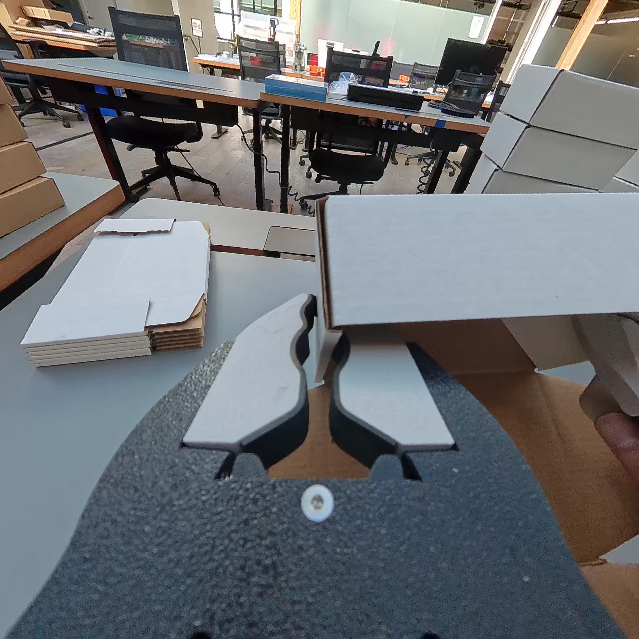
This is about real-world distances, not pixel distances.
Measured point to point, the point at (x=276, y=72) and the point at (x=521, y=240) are 3944 mm apart.
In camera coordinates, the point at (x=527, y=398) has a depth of 190 mm.
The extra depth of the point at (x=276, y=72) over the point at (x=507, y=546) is 2889 mm.
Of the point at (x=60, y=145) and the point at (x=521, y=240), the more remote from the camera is the point at (x=60, y=145).
